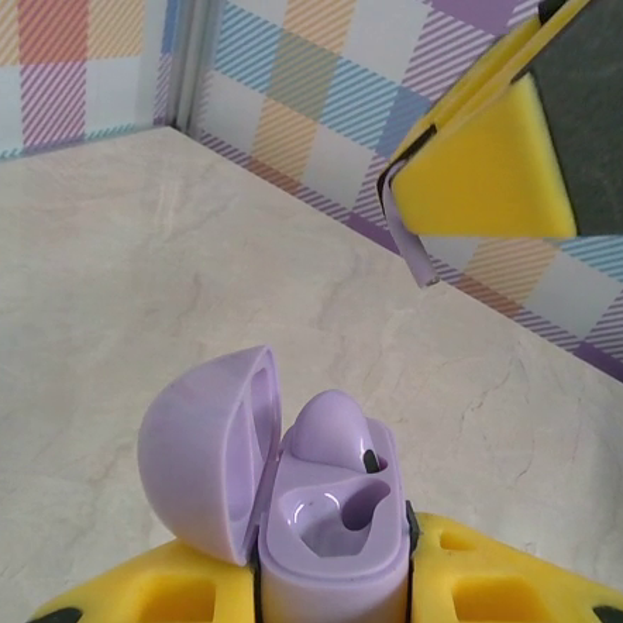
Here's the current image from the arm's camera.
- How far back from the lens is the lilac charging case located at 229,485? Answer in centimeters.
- roughly 7.2 centimeters
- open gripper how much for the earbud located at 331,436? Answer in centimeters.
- roughly 1.2 centimeters
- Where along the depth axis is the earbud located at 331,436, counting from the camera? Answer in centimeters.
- roughly 8.8 centimeters
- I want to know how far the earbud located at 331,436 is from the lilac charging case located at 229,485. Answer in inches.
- roughly 0.8 inches
